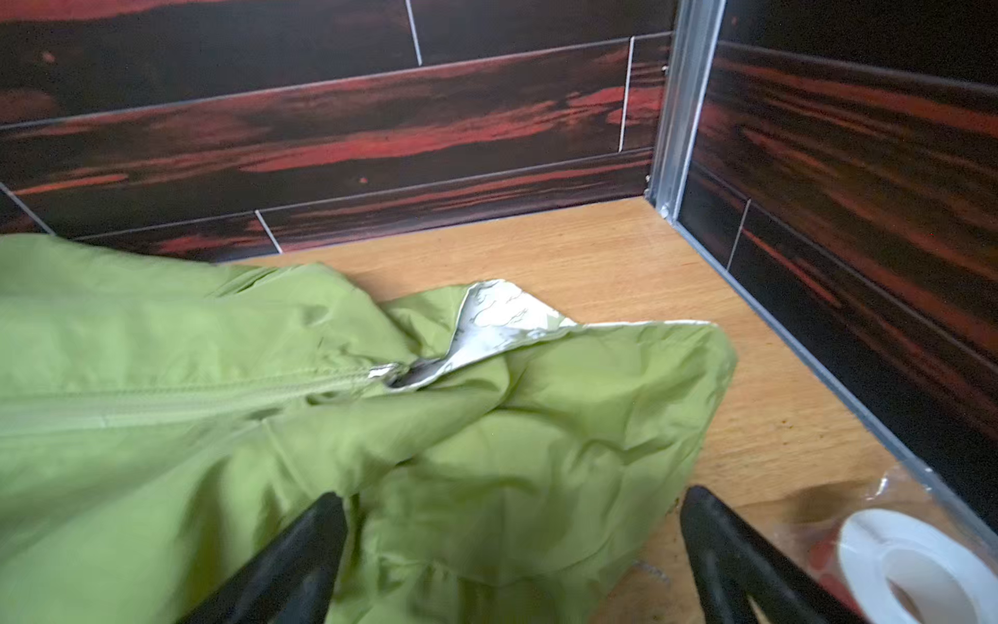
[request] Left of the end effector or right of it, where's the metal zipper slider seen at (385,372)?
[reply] Left.
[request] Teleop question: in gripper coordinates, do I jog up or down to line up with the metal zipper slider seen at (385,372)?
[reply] Down.
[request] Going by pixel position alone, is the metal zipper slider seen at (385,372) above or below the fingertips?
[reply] Above.
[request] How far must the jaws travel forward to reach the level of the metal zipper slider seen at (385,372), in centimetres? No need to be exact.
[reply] 11 cm.
